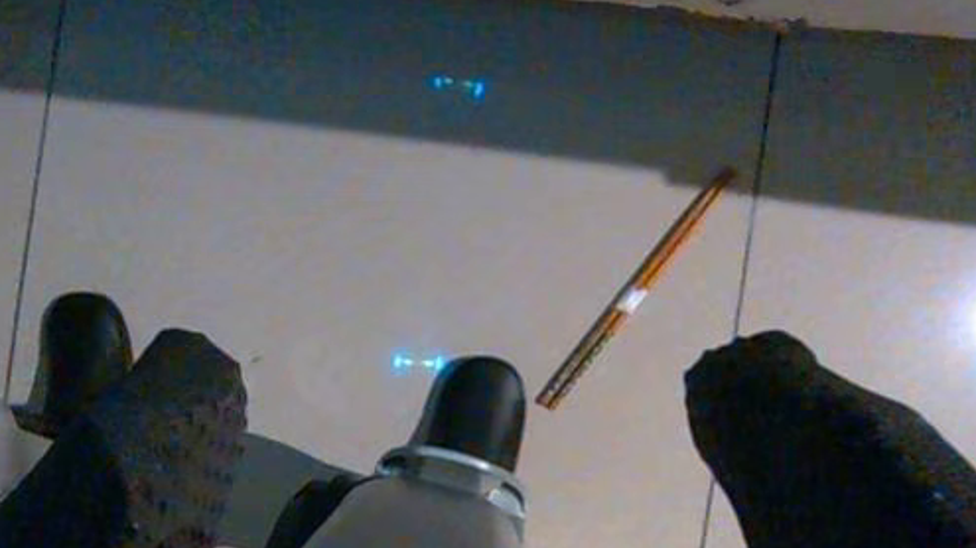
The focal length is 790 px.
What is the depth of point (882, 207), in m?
0.57
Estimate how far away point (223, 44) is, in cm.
63.8
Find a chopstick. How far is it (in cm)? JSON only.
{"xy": [639, 290], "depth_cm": 59.6}
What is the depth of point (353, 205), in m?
0.63
